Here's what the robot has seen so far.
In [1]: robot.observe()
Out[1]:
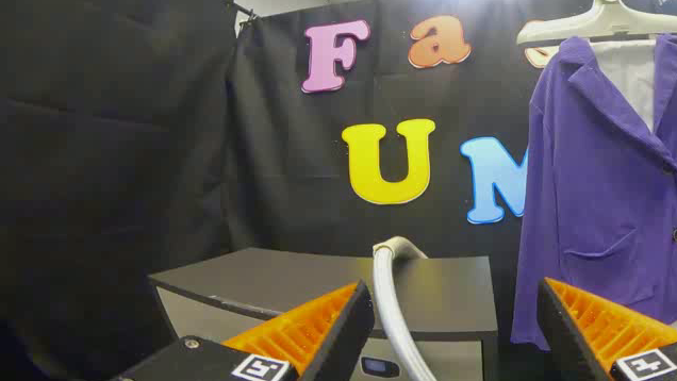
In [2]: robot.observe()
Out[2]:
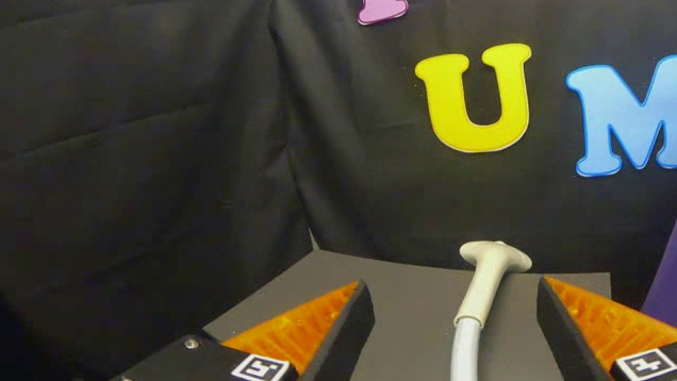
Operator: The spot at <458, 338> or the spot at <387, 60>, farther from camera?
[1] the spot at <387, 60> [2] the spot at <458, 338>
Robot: [1]
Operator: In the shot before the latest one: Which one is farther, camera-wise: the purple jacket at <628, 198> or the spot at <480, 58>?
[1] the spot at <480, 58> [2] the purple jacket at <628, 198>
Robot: [1]
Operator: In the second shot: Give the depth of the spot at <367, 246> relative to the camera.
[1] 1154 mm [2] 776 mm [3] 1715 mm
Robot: [1]
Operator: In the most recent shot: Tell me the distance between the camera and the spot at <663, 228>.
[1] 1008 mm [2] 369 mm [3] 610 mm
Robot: [3]
